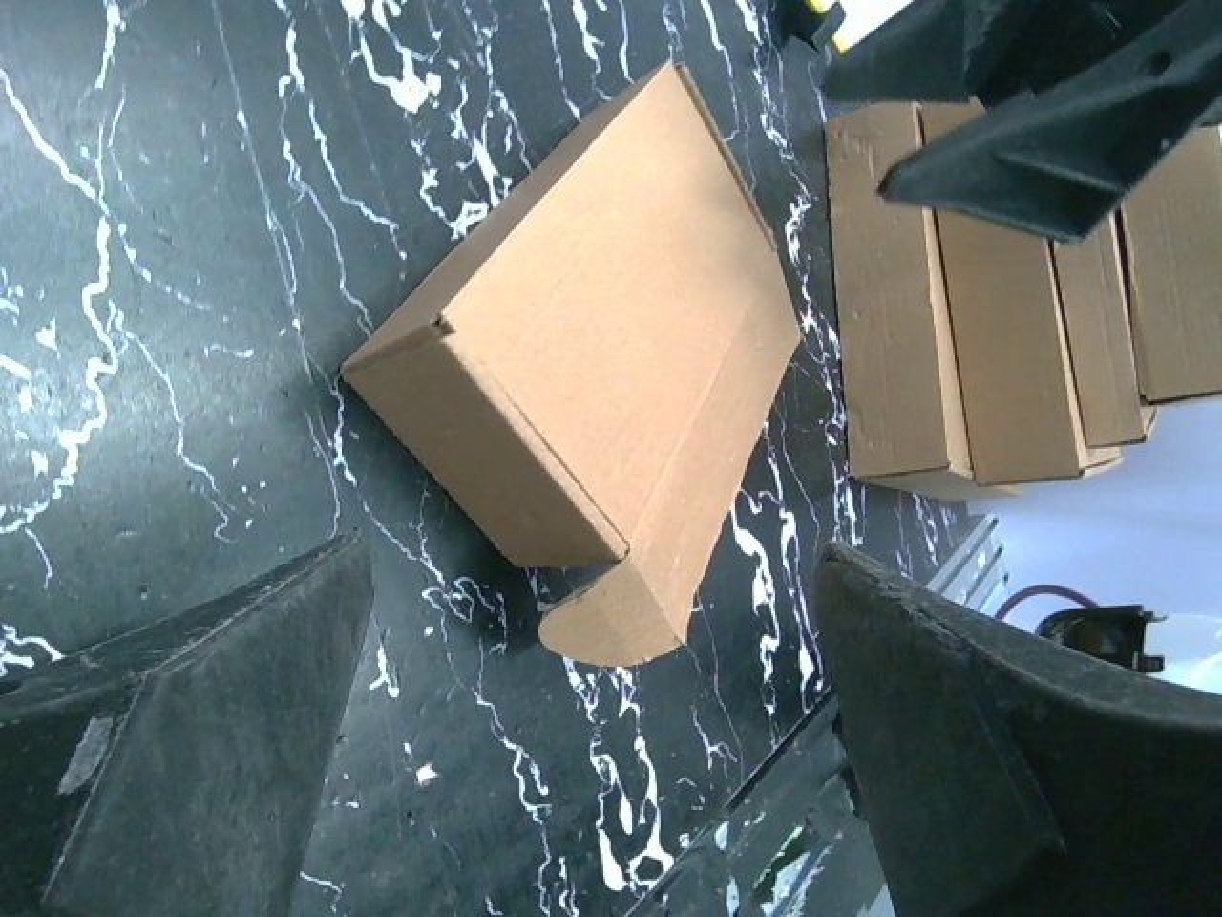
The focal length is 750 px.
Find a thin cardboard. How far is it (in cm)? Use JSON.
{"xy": [898, 348], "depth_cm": 48.3}
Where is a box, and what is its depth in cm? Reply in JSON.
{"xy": [579, 373], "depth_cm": 22.6}
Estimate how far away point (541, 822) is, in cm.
26.1
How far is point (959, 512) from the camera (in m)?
0.66
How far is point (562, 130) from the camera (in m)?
0.32
